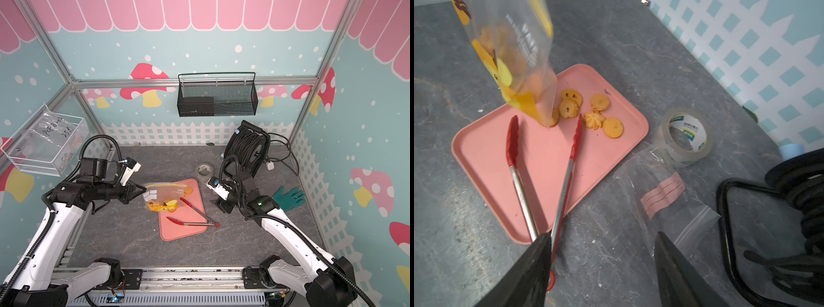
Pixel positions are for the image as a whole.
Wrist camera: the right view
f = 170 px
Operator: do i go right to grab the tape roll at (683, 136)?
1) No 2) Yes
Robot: 2
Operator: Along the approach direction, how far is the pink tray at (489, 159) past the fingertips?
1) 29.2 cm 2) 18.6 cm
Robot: 2
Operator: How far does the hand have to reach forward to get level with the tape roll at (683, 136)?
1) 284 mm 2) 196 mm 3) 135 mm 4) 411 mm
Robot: 1
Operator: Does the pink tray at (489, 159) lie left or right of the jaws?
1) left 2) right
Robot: 1
